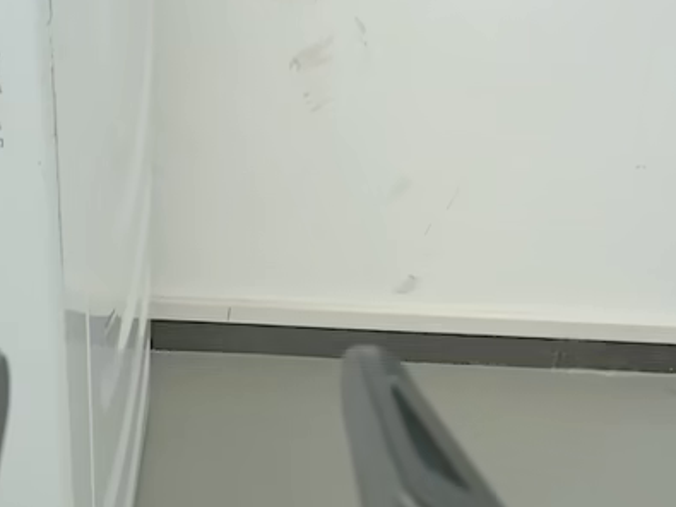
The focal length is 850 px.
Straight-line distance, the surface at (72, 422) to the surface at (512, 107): 27.7 inches.
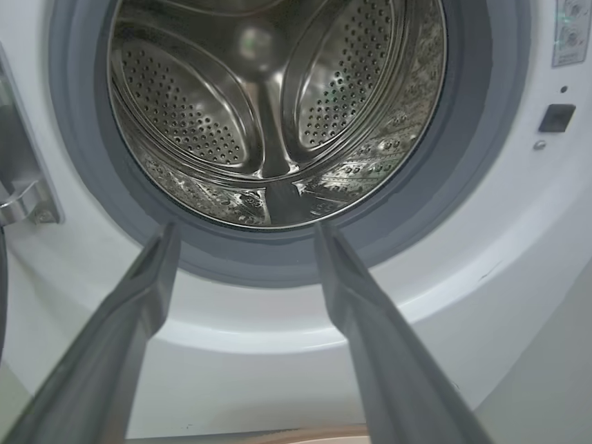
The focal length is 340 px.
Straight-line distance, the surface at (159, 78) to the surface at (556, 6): 21.6 inches.
